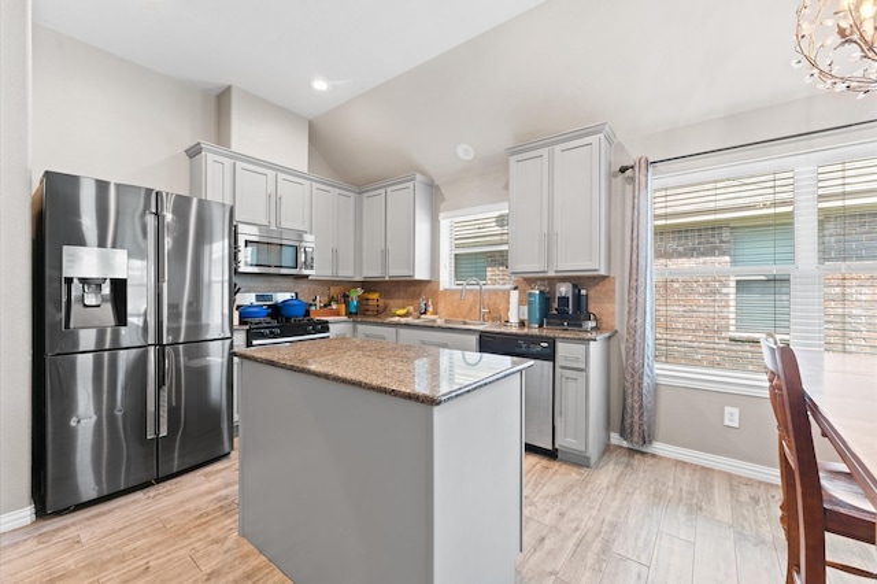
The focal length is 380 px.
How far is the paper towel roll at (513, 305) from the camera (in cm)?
350.2
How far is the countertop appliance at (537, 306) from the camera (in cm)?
332.6
